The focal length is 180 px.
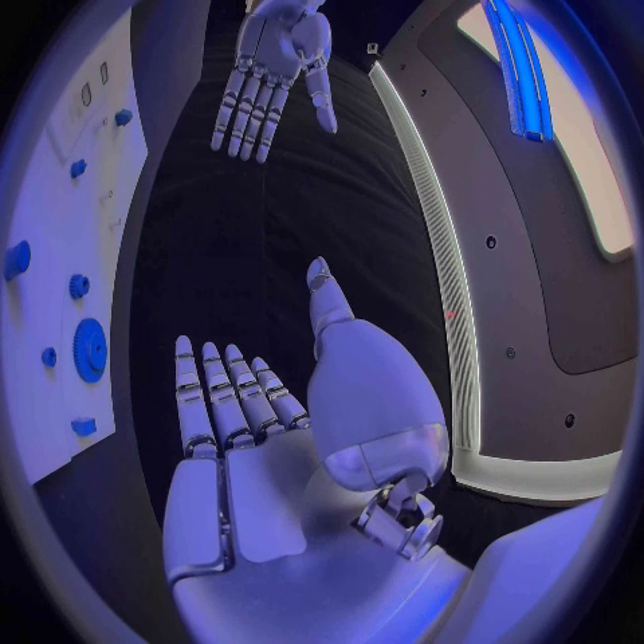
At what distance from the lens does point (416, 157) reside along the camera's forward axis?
4.217ft

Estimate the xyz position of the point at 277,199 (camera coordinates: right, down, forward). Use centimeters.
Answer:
(-16.9, -41.8, 69.1)

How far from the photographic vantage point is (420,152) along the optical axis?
1248 millimetres

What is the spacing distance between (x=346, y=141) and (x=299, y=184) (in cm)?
64.0

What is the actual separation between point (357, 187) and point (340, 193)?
0.17 m

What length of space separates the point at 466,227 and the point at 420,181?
55.2 centimetres

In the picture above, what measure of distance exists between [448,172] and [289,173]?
131.7 centimetres

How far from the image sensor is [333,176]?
87.5 cm

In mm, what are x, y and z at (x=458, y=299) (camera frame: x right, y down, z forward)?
(958, -121, 1004)

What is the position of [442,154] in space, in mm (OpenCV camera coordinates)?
(1076, -1151, 1077)

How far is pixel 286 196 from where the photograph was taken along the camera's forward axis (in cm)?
71.3

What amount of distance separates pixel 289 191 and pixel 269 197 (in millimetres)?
105

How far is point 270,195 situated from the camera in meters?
0.68

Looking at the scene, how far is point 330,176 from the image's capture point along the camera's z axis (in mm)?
864

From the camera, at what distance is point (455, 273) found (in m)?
1.03

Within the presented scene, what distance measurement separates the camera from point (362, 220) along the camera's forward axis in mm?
884

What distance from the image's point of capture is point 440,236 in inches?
44.41

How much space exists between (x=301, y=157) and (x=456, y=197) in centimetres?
119.0

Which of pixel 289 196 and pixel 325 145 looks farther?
pixel 325 145
